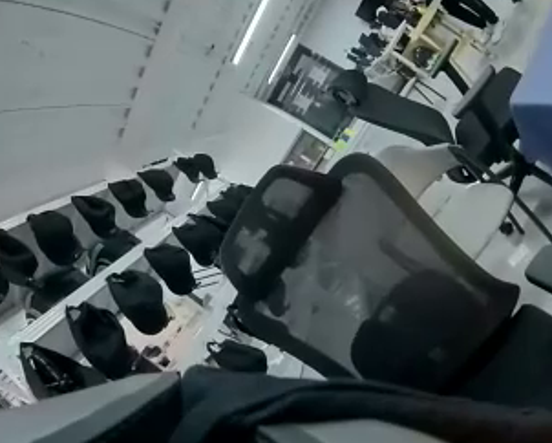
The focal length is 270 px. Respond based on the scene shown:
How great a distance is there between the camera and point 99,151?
2.61 meters

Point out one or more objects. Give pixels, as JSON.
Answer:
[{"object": "black soft fabric bag", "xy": [324, 403]}]

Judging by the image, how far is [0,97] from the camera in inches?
45.47

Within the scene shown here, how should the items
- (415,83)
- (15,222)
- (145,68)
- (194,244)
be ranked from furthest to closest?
(415,83) → (145,68) → (194,244) → (15,222)

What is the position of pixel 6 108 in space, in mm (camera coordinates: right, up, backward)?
(-1772, 848, -1237)

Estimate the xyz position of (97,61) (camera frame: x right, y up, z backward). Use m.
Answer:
(-1.425, 1.440, -1.864)

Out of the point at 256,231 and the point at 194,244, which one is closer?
the point at 256,231

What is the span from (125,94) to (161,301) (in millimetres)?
2608

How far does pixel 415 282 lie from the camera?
656 mm

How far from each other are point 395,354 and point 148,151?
381.4cm

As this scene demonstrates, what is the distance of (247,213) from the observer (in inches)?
27.96

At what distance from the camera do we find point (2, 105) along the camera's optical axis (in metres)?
1.20

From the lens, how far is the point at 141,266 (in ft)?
3.41

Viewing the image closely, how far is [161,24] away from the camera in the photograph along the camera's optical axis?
2.35 m

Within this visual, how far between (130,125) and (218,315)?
108.87 inches

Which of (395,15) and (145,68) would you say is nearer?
(145,68)

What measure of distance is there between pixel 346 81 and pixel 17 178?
2.44m

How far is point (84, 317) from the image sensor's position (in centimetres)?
62.8
